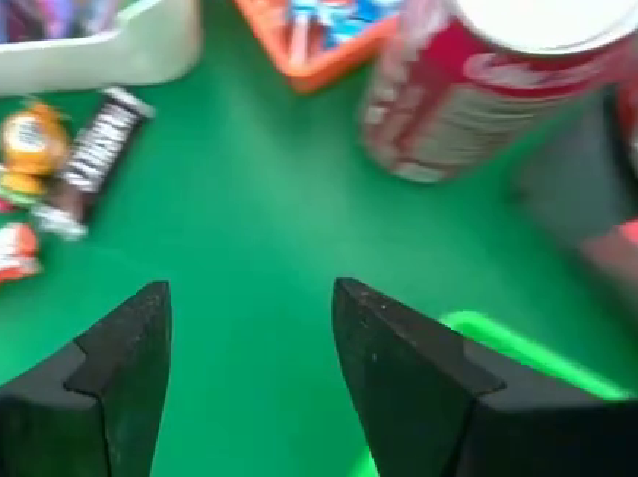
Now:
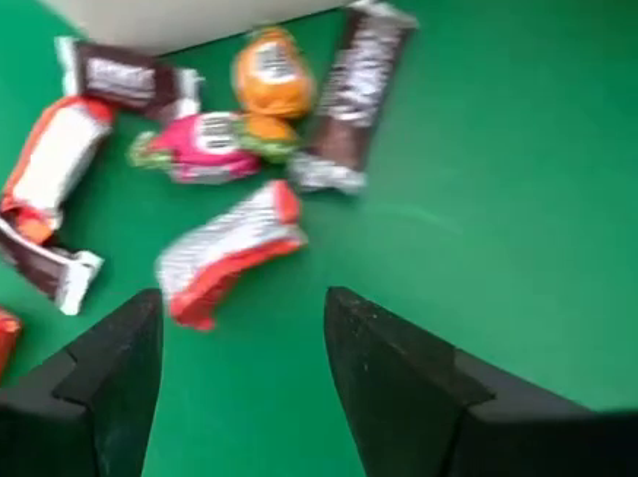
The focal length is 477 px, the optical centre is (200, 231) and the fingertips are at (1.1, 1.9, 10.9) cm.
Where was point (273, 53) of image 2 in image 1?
[28, 127]
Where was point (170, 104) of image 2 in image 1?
out of view
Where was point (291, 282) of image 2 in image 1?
[27, 298]
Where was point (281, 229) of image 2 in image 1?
[17, 260]
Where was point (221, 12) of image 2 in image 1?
[6, 82]
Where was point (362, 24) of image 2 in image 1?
[106, 109]
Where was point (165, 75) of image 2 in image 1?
out of view
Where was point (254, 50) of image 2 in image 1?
[16, 121]
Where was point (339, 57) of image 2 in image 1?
[81, 134]
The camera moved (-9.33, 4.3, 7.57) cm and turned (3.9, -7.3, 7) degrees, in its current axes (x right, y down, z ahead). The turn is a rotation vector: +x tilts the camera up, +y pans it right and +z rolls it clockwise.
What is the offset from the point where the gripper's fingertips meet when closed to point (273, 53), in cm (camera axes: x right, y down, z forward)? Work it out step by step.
Same point in image 1: (28, 127)
Lens distortion: small
With the camera's turn undone = (28, 127) rotated by (-3.9, 7.3, -7) degrees = (87, 181)
Shift in x = 87 - 273 = -186 px
Pixels from centre = 87 - 200 = -113 px
Depth = (focal length * move right - pixels from centre * move ahead) / shift = (477 * (-9.33) - (-113) * 7.57) / (-186) = (-4450.41 - (-855.41)) / (-186) = -3595 / (-186) = 19.3 cm
Right of the camera = (x - centre x) * depth / focal length = (273 - 200) * 19.3 / 477 = 3.0 cm
Down from the camera = (y - centre y) * depth / focal length = (53 - 231) * 19.3 / 477 = -7.2 cm
From the fingertips = (right, down, depth) - fingertips = (3.0, -7.2, 19.3) - (1.1, 1.9, 10.9) = (1.9, -9.1, 8.4) cm
Between the fingers? no
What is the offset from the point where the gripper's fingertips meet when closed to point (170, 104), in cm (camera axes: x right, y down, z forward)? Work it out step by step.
Same point in image 1: out of view, so can't triangulate
Estimated depth: about 21.7 cm
Right of the camera = (x - centre x) * depth / focal length = (170 - 200) * 21.7 / 477 = -1.4 cm
Down from the camera = (y - centre y) * depth / focal length = (104 - 231) * 21.7 / 477 = -5.8 cm
From the fingertips = (right, down, depth) - fingertips = (-1.4, -5.8, 21.7) - (1.1, 1.9, 10.9) = (-2.5, -7.7, 10.8) cm
Between the fingers? no
